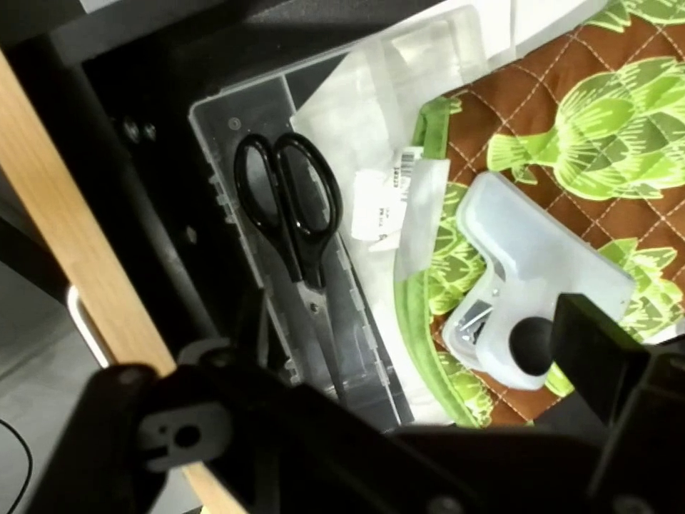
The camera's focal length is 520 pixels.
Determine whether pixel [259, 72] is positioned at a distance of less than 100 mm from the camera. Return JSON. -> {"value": false}
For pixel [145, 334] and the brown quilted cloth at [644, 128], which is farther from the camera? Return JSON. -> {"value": "brown quilted cloth at [644, 128]"}
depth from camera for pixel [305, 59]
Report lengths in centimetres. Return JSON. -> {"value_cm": 24.2}
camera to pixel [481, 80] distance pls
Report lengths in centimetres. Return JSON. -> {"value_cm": 21.2}
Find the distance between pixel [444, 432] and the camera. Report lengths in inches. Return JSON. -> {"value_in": 3.8}
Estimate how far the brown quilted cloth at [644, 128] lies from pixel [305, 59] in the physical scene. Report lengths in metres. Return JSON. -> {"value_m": 0.148}
